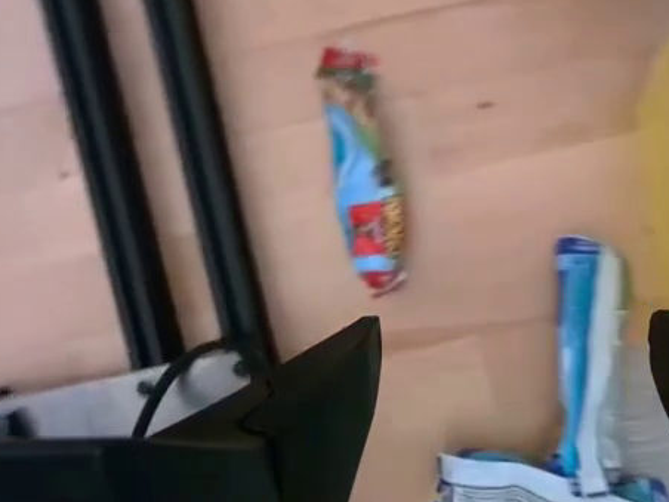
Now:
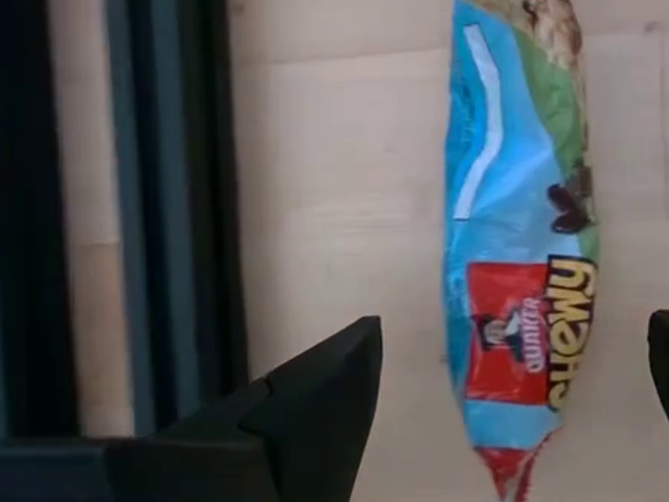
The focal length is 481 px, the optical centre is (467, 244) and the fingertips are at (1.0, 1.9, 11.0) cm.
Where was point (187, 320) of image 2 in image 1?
[232, 262]
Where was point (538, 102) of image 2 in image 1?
[361, 138]
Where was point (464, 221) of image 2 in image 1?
[342, 189]
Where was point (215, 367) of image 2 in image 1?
[248, 282]
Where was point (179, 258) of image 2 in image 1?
[224, 233]
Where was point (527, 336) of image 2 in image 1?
[375, 229]
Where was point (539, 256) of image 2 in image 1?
[376, 198]
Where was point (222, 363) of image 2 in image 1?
[251, 282]
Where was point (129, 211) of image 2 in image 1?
[198, 214]
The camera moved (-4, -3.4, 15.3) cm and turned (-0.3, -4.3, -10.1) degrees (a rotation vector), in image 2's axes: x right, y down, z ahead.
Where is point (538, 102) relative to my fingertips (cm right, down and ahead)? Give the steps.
Match in image 1: (361, 138)
Lens distortion: small
Corrected for the turn = (361, 138) rotated by (0.3, 4.3, 10.1) degrees = (418, 123)
Parallax in x = 418 - 538 = -120 px
Pixels from centre = 418 - 467 = -49 px
Depth = (focal length · move right - pixels from centre · move ahead) / parallax = (481 · (-4) - (-49) · 15.3) / (-120) = (-1924 - (-749.7)) / (-120) = -1174.3 / (-120) = 9.8 cm
Right of the camera = (x - centre x) · depth / focal length = (538 - 467) · 9.8 / 481 = 1.4 cm
Down from the camera = (y - centre y) · depth / focal length = (102 - 244) · 9.8 / 481 = -2.9 cm
From the fingertips = (right, down, depth) - fingertips = (1.4, -2.9, 9.8) - (1.0, 1.9, 11.0) = (0.4, -4.8, -1.2) cm
Between the fingers? no
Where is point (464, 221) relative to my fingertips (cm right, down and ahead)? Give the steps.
Match in image 1: (342, 189)
Lens distortion: small
Corrected for the turn = (342, 189) rotated by (0.3, 4.3, 10.1) degrees = (391, 170)
Parallax in x = 391 - 464 = -73 px
Pixels from centre = 391 - 467 = -76 px
Depth = (focal length · move right - pixels from centre · move ahead) / parallax = (481 · (-4) - (-76) · 15.3) / (-73) = (-1924 - (-1162.8)) / (-73) = -761.2 / (-73) = 10.4 cm
Right of the camera = (x - centre x) · depth / focal length = (464 - 467) · 10.4 / 481 = -0.1 cm
Down from the camera = (y - centre y) · depth / focal length = (221 - 244) · 10.4 / 481 = -0.5 cm
From the fingertips = (right, down, depth) - fingertips = (-0.1, -0.5, 10.4) - (1.0, 1.9, 11.0) = (-1.1, -2.4, -0.6) cm
Between the fingers? no
